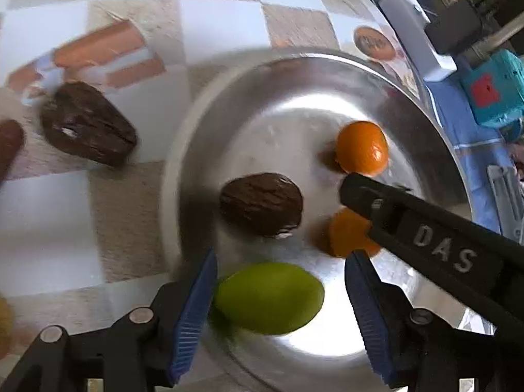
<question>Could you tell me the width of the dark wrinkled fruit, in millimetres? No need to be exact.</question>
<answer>43 mm</answer>
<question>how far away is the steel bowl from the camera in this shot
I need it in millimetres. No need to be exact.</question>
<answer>229 mm</answer>
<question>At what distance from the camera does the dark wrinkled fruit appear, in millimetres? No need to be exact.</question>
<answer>156 mm</answer>
